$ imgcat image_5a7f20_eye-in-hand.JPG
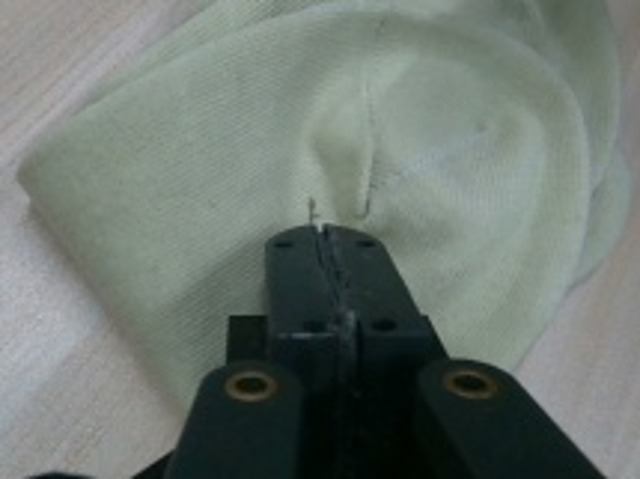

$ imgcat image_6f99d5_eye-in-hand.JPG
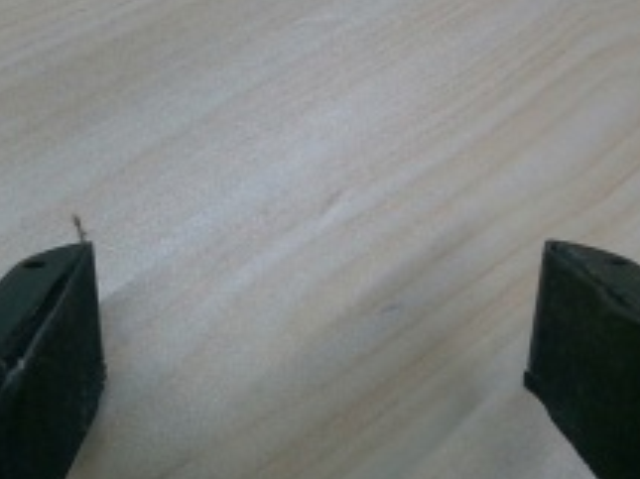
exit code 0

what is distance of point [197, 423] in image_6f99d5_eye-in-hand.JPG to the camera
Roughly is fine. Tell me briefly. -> About 10 centimetres from the camera.
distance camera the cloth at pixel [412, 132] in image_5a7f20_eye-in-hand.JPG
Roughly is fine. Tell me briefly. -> Around 12 centimetres.
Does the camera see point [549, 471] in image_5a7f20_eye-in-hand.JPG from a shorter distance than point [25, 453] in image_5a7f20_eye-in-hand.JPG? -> yes
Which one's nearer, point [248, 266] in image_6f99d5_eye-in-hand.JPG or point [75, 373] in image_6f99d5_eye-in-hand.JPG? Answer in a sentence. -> Point [75, 373] in image_6f99d5_eye-in-hand.JPG is nearer.
